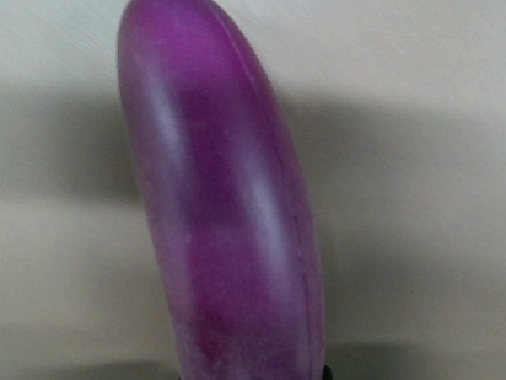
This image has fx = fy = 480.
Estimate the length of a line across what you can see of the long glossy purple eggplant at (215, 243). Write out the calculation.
True size ~ 3.7 cm
Edge pixels: (156, 255), (313, 225)
Size in pixels = sqrt((313 - 156)**2 + (255 - 225)**2) = 160 px
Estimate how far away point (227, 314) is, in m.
0.108
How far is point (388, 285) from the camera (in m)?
0.157
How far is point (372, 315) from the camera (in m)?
0.159
